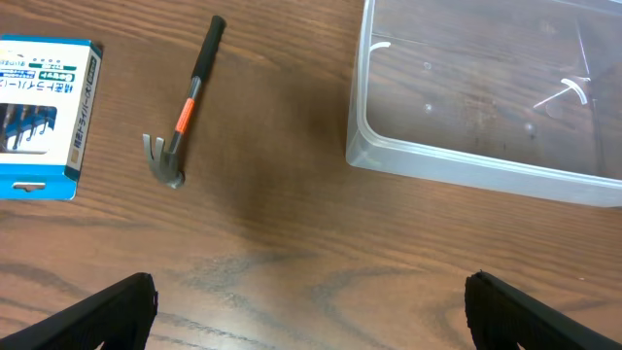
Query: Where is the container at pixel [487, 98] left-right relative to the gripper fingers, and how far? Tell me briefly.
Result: From here, 7.8 inches to the right.
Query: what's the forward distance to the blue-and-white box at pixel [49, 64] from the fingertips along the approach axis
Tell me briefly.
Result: About 8.9 inches.
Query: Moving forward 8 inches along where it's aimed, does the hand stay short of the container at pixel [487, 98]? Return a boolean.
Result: true
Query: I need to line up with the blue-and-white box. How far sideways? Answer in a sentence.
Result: It's 9.4 inches to the left.
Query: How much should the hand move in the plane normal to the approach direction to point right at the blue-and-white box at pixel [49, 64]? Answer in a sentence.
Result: Shift 9.4 inches to the left and 1.5 inches up.
